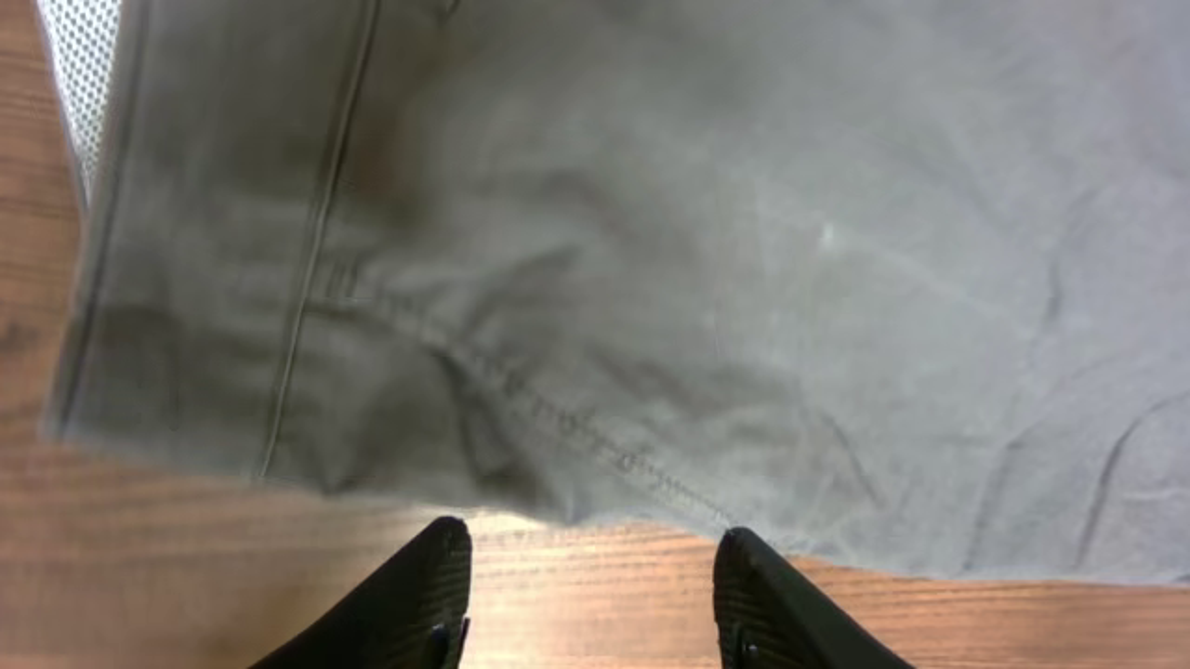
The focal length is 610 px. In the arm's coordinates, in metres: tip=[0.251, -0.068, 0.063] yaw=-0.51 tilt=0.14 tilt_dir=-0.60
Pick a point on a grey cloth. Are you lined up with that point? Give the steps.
Grey cloth: at (703, 266)
Going straight down, the gripper lands at: (560, 353)
Offset right in the picture ≈ 0.035 m
Offset up in the picture ≈ 0.021 m
Picture right, in the arm's axes = (cos(yaw), sin(yaw)) = (cos(-0.51), sin(-0.51)) = (0.873, -0.488)
Picture up, in the arm's axes = (-sin(yaw), cos(yaw)) = (0.488, 0.873)
Move = offset right × picture right + offset up × picture up = 0.035 × (0.873, -0.488) + 0.021 × (0.488, 0.873) = (0.041, 0.001) m
Target = tip + move = (0.251, -0.068) + (0.041, 0.001) = (0.292, -0.067) m
Distance to move = √(0.041² + 0.001²) = 0.041 m
Lined up (within 0.02 m)? 0.041 ≥ 0.02, so no
